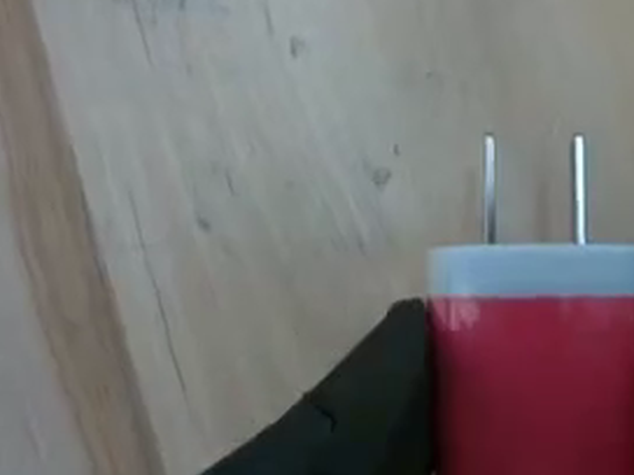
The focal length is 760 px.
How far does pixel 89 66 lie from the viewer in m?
0.13

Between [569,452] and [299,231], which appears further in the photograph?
[299,231]

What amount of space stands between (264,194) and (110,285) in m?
0.03

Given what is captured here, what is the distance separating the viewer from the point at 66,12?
13.3cm

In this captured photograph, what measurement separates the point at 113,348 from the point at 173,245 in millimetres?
18

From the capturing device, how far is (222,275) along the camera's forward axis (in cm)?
12.7

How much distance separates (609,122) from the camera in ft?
0.40

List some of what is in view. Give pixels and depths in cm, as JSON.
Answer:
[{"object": "small red plug-like block", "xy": [537, 401], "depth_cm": 8.8}]

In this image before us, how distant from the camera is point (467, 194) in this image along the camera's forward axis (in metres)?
0.12

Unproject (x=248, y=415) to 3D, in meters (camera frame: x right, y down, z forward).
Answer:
(-0.010, 0.028, 0.125)

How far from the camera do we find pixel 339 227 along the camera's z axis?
0.12 metres

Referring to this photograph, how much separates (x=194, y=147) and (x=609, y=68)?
71mm

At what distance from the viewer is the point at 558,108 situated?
0.402 ft

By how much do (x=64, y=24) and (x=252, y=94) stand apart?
33 millimetres

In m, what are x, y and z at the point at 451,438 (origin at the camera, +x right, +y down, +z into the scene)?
(0.017, 0.025, 0.092)

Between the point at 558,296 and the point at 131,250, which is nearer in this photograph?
the point at 558,296

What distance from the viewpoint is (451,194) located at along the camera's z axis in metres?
0.12
